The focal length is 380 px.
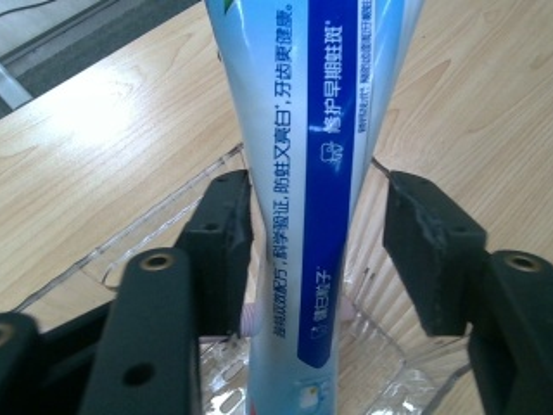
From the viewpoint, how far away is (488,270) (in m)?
0.070

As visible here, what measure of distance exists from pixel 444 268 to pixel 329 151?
34mm

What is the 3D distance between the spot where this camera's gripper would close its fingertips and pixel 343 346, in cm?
10.9

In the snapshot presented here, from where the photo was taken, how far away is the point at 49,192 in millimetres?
256

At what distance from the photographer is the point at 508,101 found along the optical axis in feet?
0.872

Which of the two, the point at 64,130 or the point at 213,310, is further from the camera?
the point at 64,130

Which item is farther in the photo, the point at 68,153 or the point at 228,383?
the point at 68,153

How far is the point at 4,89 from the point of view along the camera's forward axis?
1178 millimetres

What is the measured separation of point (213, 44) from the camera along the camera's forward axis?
32.0 centimetres

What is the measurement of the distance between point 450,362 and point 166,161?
0.693 feet

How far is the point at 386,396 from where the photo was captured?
17.9 centimetres

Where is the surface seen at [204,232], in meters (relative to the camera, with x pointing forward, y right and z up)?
(0.077, -0.014, -0.005)

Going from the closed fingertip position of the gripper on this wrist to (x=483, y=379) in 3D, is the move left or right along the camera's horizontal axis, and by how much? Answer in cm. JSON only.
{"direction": "right", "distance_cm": 2.4}

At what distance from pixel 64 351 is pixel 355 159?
65 millimetres

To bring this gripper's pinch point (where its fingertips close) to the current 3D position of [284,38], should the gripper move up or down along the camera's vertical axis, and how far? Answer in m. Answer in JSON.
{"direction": "up", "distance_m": 0.035}

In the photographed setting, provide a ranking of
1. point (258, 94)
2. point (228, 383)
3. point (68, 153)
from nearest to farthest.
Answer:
point (258, 94) < point (228, 383) < point (68, 153)

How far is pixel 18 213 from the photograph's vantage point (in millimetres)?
249

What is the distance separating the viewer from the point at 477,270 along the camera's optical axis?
75mm

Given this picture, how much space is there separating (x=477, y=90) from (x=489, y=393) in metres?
0.265

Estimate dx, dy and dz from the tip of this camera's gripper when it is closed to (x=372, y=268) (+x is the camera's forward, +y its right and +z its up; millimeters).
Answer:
(101, 39, -33)

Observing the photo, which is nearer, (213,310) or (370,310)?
(213,310)

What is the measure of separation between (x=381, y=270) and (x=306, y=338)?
13.3cm

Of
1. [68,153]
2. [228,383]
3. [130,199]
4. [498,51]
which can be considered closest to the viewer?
[228,383]

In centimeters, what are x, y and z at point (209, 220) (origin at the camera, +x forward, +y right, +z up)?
(8.2, -1.4, -0.3)

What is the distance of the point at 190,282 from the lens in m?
0.071

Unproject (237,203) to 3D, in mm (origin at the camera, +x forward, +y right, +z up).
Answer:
(89, -9, 1)

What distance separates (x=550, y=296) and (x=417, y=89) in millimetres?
249
